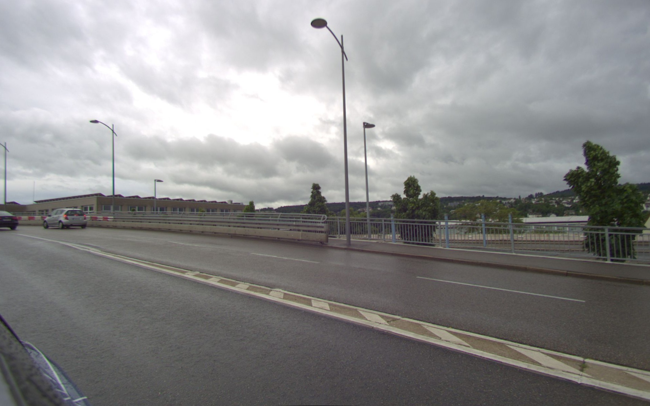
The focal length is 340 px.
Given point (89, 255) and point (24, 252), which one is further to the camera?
point (24, 252)

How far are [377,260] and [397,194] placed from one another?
216 inches

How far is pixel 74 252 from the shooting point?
11.6 m

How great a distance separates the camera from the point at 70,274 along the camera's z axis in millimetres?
7729

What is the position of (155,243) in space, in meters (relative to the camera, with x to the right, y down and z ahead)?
(-7.33, 1.80, 15.07)

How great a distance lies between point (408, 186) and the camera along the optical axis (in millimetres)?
15099

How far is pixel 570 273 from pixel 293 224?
1243 cm

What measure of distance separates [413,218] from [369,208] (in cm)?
304

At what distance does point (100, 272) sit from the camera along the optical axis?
7926 mm

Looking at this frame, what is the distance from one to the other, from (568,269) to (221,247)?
38.3 feet

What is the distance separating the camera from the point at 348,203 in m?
13.6

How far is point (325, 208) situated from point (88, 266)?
36.6ft

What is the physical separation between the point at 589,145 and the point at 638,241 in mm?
3209

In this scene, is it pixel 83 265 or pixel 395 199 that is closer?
pixel 83 265

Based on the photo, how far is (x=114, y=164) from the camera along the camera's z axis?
29287 millimetres

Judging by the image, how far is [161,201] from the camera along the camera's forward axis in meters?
76.4

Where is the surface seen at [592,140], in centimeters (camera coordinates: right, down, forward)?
(887, -194, 1099)

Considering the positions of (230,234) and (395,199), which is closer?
(395,199)

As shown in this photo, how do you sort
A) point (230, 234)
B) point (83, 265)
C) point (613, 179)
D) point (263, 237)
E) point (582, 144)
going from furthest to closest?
1. point (230, 234)
2. point (263, 237)
3. point (582, 144)
4. point (613, 179)
5. point (83, 265)

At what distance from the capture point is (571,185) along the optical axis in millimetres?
10969

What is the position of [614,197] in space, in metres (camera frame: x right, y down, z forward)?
(9.15, -0.15, 10.50)

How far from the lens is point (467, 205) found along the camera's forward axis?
63298mm

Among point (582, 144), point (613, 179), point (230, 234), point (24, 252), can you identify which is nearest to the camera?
point (613, 179)
